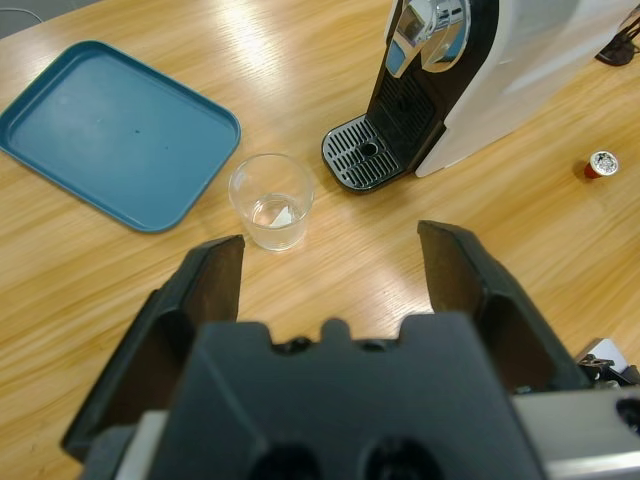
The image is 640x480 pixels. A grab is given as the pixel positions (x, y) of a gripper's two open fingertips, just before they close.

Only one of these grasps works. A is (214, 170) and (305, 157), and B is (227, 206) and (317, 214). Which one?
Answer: B

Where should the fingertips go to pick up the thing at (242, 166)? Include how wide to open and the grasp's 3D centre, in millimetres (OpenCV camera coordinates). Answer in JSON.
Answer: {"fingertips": [[227, 201], [320, 193]], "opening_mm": 90, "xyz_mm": [-51, -60, 289]}

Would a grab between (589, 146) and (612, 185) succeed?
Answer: Yes

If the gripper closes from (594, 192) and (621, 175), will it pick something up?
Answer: No

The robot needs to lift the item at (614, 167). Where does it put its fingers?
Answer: [[583, 151], [606, 185]]

